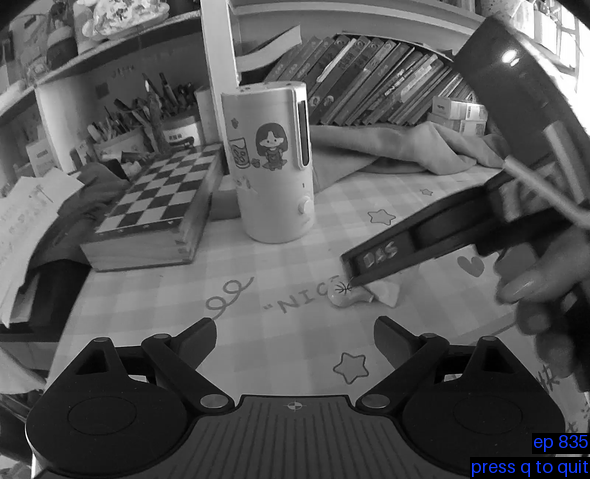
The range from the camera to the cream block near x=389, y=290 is 230 mm.
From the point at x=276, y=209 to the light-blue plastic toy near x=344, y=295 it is 110 mm.
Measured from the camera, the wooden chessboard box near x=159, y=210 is 288 mm away.
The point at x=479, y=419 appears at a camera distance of 45 mm.
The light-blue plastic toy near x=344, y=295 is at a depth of 235 mm.
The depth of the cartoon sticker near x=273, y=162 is 242 mm.
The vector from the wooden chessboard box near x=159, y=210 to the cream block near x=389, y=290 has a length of 260 mm.
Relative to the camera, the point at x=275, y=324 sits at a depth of 225 mm.
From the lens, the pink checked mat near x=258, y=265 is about 281 mm away.
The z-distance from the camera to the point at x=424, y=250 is 113 mm.
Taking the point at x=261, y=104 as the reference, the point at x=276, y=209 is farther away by 69 mm.
